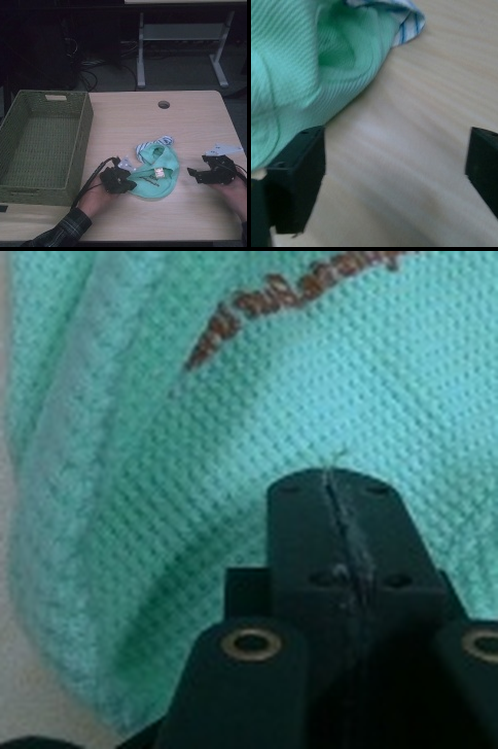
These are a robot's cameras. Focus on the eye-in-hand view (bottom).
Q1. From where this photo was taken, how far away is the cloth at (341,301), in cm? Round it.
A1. Looks like 13 centimeters.

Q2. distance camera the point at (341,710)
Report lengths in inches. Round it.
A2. 3 inches or so.

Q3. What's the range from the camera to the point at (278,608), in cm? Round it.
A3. About 8 centimeters.

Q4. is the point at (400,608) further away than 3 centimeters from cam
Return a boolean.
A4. True

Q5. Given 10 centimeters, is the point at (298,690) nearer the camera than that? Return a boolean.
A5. True

